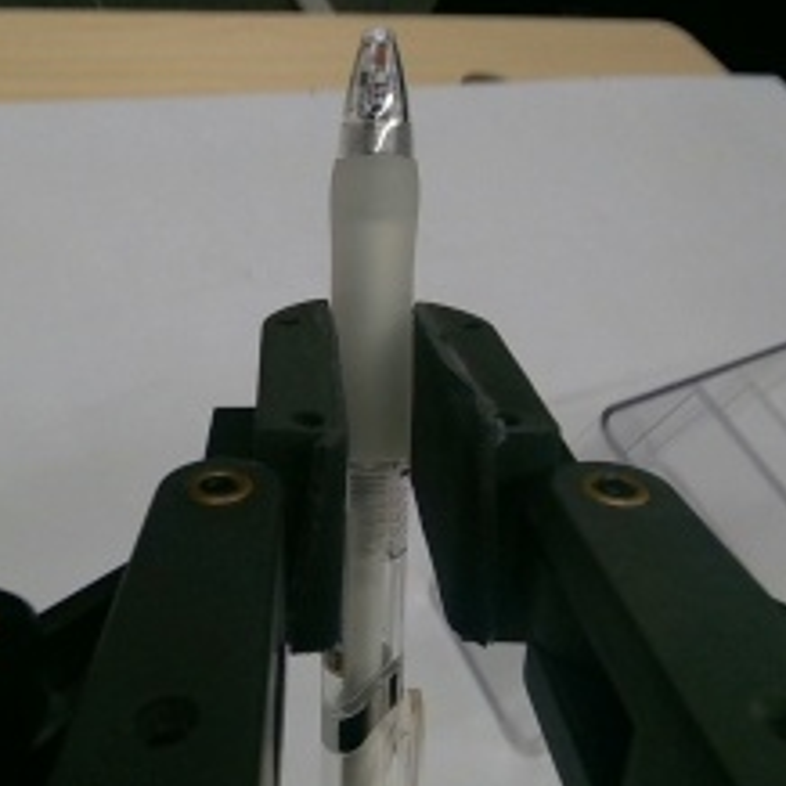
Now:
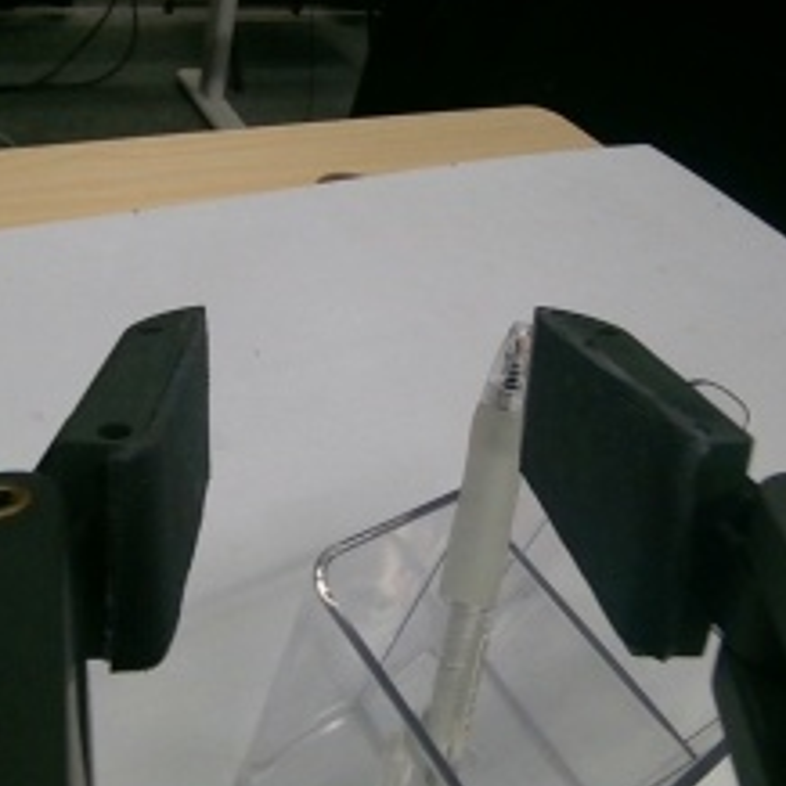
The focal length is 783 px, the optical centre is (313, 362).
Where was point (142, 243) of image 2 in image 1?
[320, 126]
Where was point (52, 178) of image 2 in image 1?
[222, 50]
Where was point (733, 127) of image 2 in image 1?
out of view
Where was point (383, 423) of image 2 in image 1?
[536, 320]
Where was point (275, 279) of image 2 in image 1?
[438, 175]
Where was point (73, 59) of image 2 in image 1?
out of view
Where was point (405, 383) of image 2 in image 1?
[553, 287]
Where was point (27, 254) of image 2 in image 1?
[220, 125]
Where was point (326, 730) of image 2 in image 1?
hidden
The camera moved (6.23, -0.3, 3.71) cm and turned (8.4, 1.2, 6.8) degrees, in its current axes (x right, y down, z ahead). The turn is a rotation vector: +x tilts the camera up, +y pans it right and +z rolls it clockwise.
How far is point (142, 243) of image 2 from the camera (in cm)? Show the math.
In image 1: (320, 126)
Lens distortion: small
Corrected for the turn = (320, 126) rotated by (-8.4, -1.2, -6.8) degrees = (283, 248)
Disparity in x = 283 - 142 = 141 px
Pixels from centre = 283 - 313 = -30 px
Depth = (focal length * move right - pixels from centre * move ahead) / disparity = (783 * 6.23 - (-30) * 3.71) / 141 = (4878.09 - (-111.3)) / 141 = 4989.39 / 141 = 35.4 cm
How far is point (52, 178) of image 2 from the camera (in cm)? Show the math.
In image 1: (222, 50)
Lens distortion: small
Corrected for the turn = (222, 50) rotated by (-8.4, -1.2, -6.8) degrees = (182, 189)
Disparity in x = 182 - 52 = 130 px
Pixels from centre = 182 - 313 = -131 px
Depth = (focal length * move right - pixels from centre * move ahead) / disparity = (783 * 6.23 - (-131) * 3.71) / 130 = (4878.09 - (-486.01)) / 130 = 5364.1 / 130 = 41.3 cm
